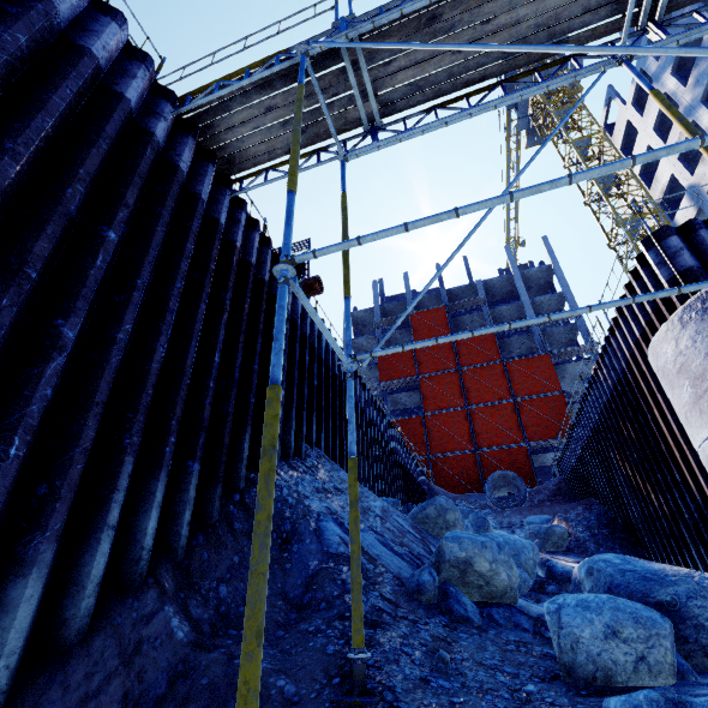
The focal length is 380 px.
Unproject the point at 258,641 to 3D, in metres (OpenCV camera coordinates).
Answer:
(-0.42, 1.26, 1.66)

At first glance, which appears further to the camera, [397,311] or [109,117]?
[397,311]

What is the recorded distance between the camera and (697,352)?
4.74m

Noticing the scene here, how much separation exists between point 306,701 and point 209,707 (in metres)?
0.71

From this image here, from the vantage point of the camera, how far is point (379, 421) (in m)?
15.1

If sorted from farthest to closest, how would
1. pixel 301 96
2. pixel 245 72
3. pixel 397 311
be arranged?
pixel 397 311 > pixel 245 72 > pixel 301 96

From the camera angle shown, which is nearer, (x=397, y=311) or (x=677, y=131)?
(x=677, y=131)

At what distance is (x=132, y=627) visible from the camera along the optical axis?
322cm

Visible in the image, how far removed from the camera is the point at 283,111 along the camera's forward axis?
624cm

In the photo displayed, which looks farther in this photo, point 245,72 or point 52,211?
point 245,72

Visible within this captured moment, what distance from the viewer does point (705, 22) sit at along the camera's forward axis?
5132 mm

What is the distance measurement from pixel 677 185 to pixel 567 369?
16721 mm

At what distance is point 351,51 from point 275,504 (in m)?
6.60

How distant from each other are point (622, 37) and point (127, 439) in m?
7.75

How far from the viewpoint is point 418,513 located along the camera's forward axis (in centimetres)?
902

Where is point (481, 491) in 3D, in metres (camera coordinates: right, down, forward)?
(10.21, 11.00, 30.66)

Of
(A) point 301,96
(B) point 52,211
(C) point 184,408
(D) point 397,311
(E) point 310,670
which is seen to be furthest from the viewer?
(D) point 397,311

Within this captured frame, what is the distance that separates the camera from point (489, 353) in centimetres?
3651

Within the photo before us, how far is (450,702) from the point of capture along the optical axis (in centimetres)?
268

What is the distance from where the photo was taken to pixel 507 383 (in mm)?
34549

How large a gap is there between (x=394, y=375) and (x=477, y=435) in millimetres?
9905

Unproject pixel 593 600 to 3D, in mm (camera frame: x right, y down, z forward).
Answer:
(2100, 2166, 3367)

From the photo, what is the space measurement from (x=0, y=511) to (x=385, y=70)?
272 inches
